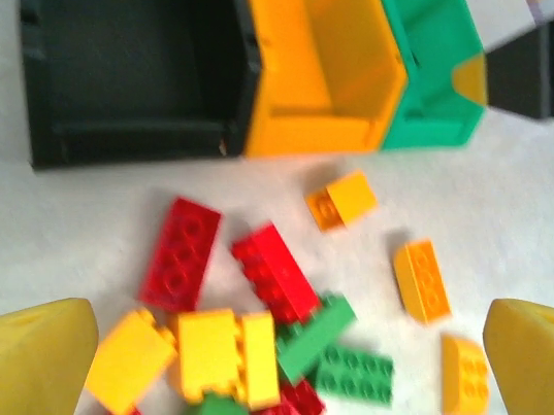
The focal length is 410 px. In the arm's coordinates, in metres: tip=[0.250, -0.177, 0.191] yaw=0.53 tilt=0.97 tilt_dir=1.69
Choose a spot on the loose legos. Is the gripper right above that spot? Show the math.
Loose legos: pixel (262, 317)
Where the gripper would land: (147, 331)
Offset right in the image ≈ 0.066 m
Offset up in the image ≈ 0.009 m
Image right, in the arm's axes = (cos(yaw), sin(yaw)) = (cos(0.53), sin(0.53)) = (0.863, 0.506)
Image up, in the arm's axes = (-sin(yaw), cos(yaw)) = (-0.506, 0.863)
Move = offset right · image right + offset up · image up = 0.066 · (0.863, 0.506) + 0.009 · (-0.506, 0.863) = (0.052, 0.041) m
Target = tip + move = (0.250, -0.177) + (0.052, 0.041) = (0.302, -0.136) m
Distance to move = √(0.052² + 0.041²) = 0.066 m
Lined up (within 0.02 m)? 0.066 ≥ 0.02, so no
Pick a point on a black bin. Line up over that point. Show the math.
Black bin: pixel (118, 34)
Where the gripper would land: (147, 331)
Offset right in the image ≈ -0.040 m
Offset up in the image ≈ 0.194 m
Image right, in the arm's axes = (cos(yaw), sin(yaw)) = (cos(0.53), sin(0.53)) = (0.863, 0.506)
Image up, in the arm's axes = (-sin(yaw), cos(yaw)) = (-0.506, 0.863)
Move = offset right · image right + offset up · image up = -0.040 · (0.863, 0.506) + 0.194 · (-0.506, 0.863) = (-0.133, 0.147) m
Target = tip + move = (0.250, -0.177) + (-0.133, 0.147) = (0.117, -0.030) m
Distance to move = √((-0.133)² + 0.147²) = 0.198 m
Lined up already (within 0.02 m)? 0.198 ≥ 0.02, so no
